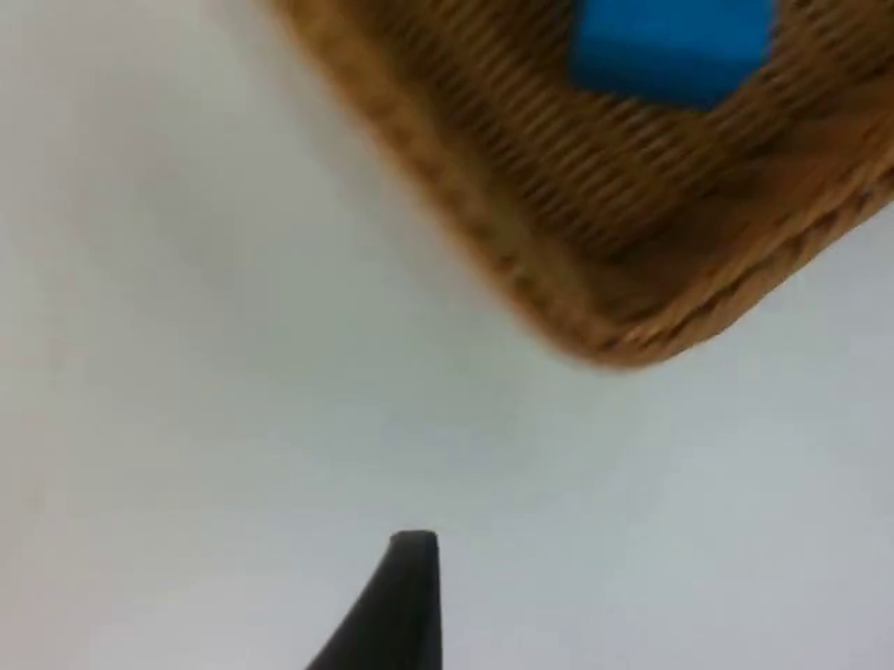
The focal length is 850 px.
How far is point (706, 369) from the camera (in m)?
0.307
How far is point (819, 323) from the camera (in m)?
0.307
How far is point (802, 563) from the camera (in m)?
0.309
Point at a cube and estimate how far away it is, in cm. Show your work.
Location: (671, 48)
Opposite edges: (569, 55), (768, 55)
Size in pixels = 768 - 569 = 199 px
Actual size ~ 5.6 cm
Distance from the camera = focal length * actual size / size in pixels = 850 * 5.6 / 199 = 23.9 cm
